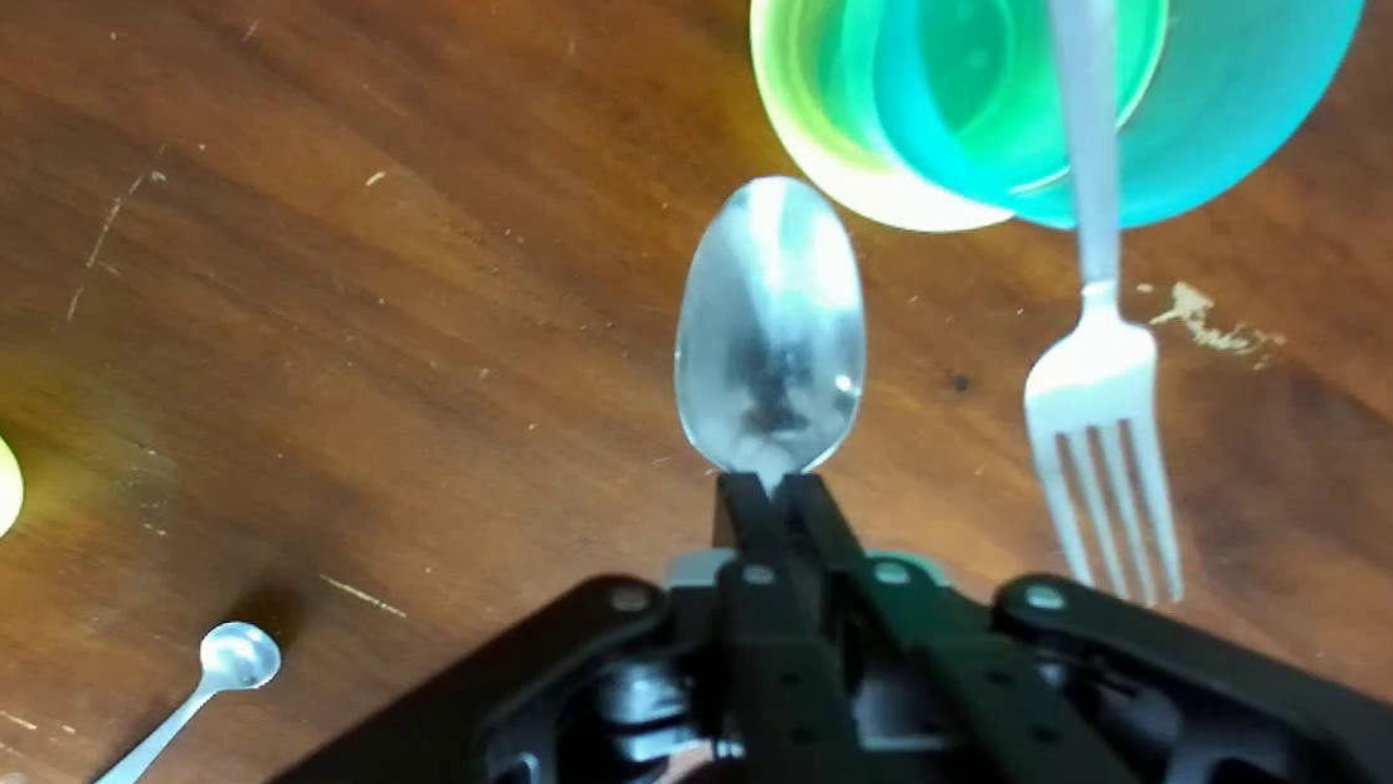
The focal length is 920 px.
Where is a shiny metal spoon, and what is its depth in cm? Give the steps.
Position in the image: (773, 327)
Edges: (678, 326), (864, 338)
Span in pixels = √((864 - 678)² + (338 - 326)²) = 186 px
Physical span ≈ 3.3 cm
Distance = focal length × physical span / span in pixels = 920 × 3.3 / 186 = 16.3 cm
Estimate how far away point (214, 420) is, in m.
0.350
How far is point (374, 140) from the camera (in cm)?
32.1
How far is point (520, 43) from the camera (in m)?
0.311
